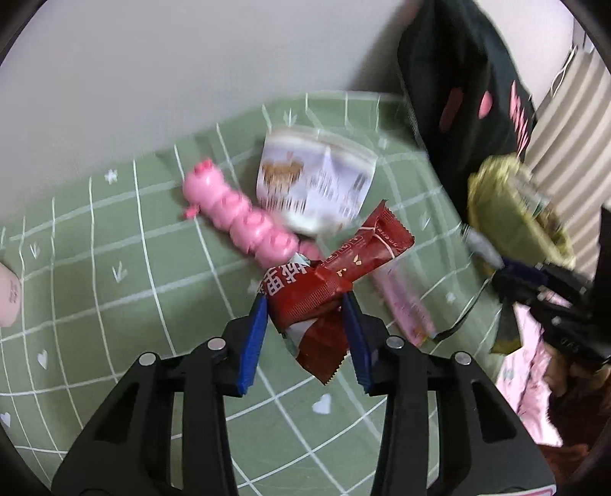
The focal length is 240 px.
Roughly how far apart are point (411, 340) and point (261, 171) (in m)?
0.20

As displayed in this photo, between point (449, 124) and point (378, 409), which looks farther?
point (449, 124)

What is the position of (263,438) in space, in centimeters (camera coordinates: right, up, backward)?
(-2.5, -12.5, -11.2)

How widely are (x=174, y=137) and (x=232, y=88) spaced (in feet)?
0.24

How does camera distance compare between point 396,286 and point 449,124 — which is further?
point 449,124

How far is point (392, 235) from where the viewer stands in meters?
0.14

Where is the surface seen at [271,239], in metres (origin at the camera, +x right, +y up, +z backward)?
(-0.023, 0.005, -0.170)

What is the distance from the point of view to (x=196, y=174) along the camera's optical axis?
0.17 m

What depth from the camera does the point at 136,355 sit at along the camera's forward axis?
0.12 metres

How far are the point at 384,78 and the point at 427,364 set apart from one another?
32.3 cm

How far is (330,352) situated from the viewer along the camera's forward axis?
0.365 feet

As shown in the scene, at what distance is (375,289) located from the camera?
20.2 centimetres

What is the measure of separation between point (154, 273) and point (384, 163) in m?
0.23

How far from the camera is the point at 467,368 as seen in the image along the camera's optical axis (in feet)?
0.19

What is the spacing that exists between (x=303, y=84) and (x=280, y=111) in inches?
1.70

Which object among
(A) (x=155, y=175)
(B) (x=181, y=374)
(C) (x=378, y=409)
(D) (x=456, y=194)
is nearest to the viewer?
(B) (x=181, y=374)

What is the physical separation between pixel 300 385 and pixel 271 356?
2.9cm

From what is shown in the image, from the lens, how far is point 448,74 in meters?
0.19

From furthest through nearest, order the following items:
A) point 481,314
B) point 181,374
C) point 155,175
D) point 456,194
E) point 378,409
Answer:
point 456,194 → point 481,314 → point 155,175 → point 378,409 → point 181,374

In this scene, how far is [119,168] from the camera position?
167mm

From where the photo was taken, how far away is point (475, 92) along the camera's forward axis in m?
0.18

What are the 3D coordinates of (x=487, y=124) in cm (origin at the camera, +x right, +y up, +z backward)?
(25.7, 17.0, -21.6)

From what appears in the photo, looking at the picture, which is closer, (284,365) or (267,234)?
(284,365)
